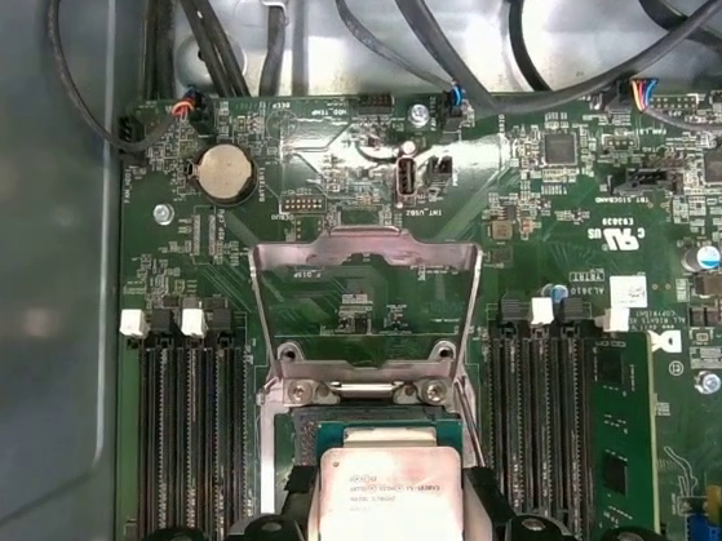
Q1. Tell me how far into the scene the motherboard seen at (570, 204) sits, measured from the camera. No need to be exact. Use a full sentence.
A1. The camera sees the motherboard seen at (570, 204) at a depth of 187 mm.

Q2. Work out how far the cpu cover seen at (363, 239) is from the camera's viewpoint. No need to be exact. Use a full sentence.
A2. Relative to the camera, the cpu cover seen at (363, 239) sits at a depth of 186 mm.

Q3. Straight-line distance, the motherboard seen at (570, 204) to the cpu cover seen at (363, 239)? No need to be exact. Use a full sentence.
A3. The vector from the motherboard seen at (570, 204) to the cpu cover seen at (363, 239) has a length of 76 mm.

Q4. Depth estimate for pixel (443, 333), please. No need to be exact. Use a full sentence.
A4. Pixel (443, 333) appears at a camera distance of 182 mm.

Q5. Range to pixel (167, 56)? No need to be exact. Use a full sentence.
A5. The camera depth at pixel (167, 56) is 211 mm.

